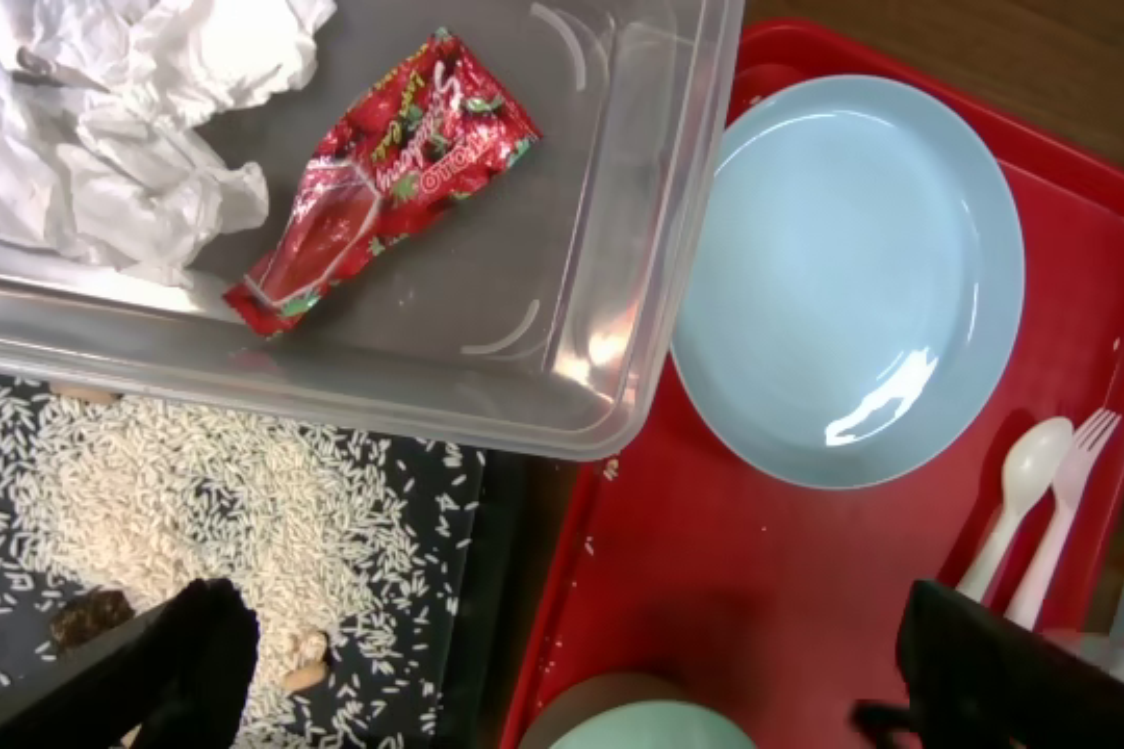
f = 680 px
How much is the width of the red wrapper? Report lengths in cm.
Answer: 4.5
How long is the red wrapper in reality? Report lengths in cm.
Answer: 13.2
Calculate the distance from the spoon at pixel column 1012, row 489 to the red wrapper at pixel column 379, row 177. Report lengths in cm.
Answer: 34.7
